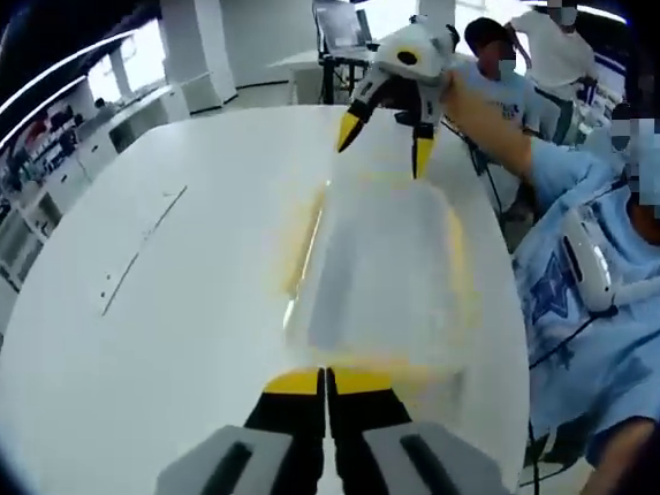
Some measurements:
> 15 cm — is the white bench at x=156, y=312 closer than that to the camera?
no
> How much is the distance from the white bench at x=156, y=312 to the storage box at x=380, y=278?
28.4 cm
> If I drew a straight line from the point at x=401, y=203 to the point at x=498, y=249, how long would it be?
16.3 cm
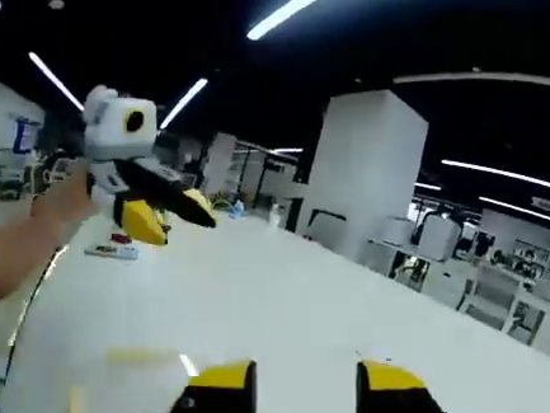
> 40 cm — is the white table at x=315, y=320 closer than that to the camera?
no
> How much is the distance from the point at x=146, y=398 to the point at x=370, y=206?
298.4 cm
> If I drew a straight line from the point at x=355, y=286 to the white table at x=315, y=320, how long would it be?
37.0 cm
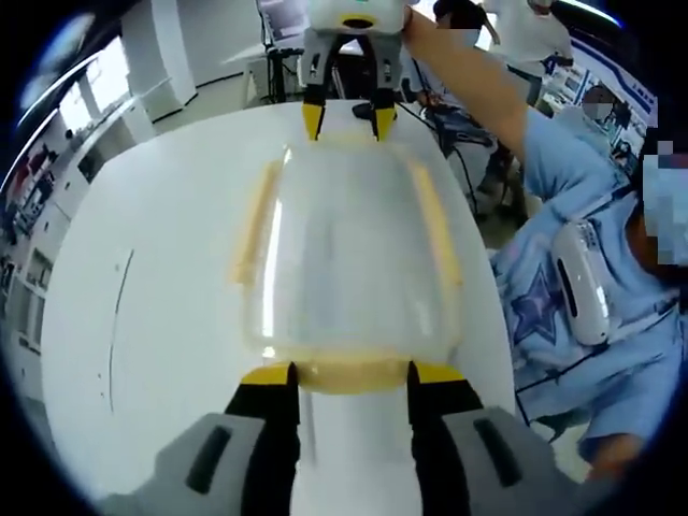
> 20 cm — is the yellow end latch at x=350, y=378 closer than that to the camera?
yes
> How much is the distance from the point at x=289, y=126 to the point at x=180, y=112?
358.0 cm
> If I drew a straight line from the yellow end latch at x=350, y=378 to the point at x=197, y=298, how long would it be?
22.5 cm
